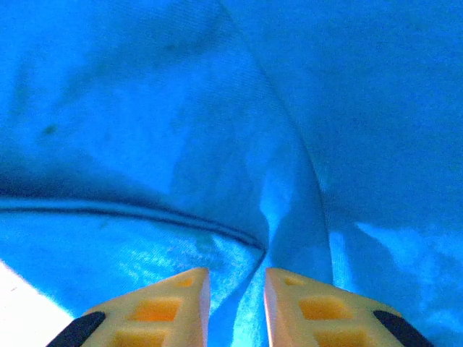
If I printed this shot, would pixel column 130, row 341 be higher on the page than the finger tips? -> no
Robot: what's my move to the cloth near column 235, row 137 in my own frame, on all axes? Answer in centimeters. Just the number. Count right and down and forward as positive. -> (-0.1, -4.6, 1.0)
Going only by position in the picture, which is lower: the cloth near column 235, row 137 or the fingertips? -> the fingertips
